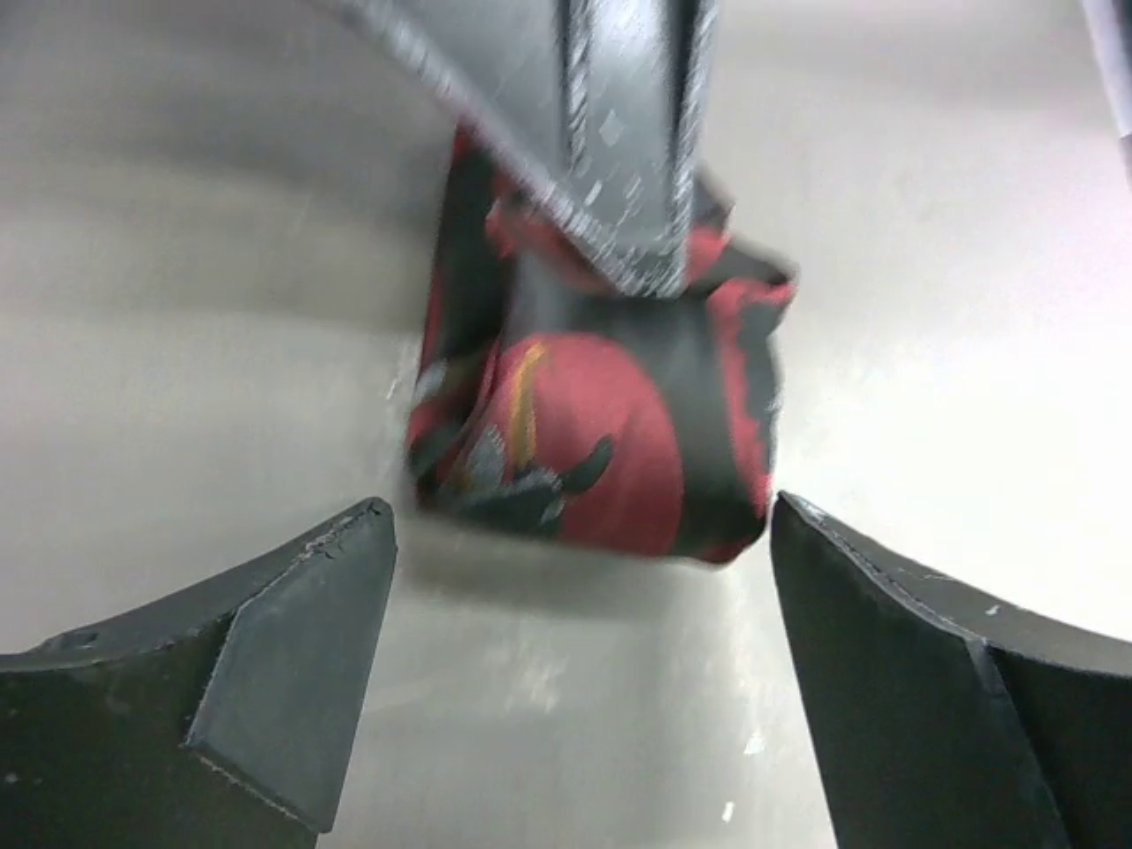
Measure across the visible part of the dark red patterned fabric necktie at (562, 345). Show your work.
True span ≈ 8.3 cm
Edge pixels: (426, 324), (777, 379)
Apparent span = √((777 − 426)² + (379 − 324)²) = 355 px
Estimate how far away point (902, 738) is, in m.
0.09
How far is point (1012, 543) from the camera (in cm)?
20.4
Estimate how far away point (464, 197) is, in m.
0.18
